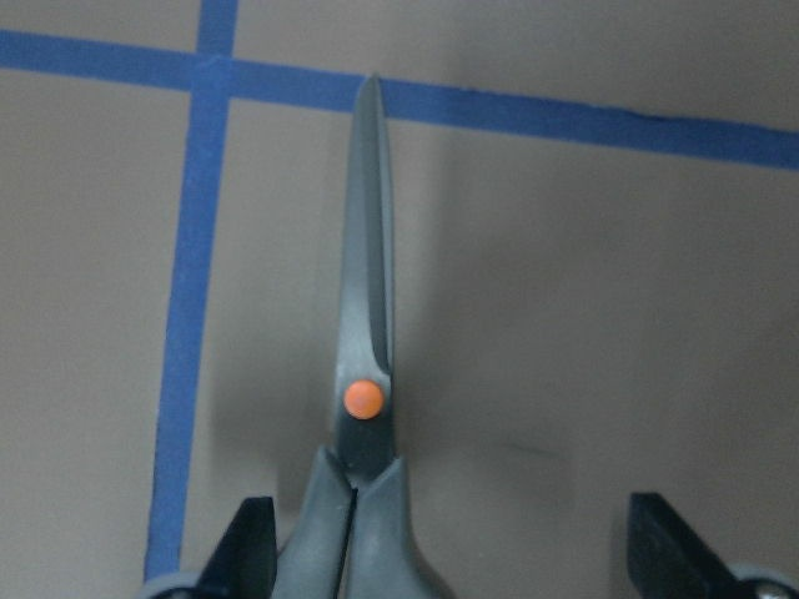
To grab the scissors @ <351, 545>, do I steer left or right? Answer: Left
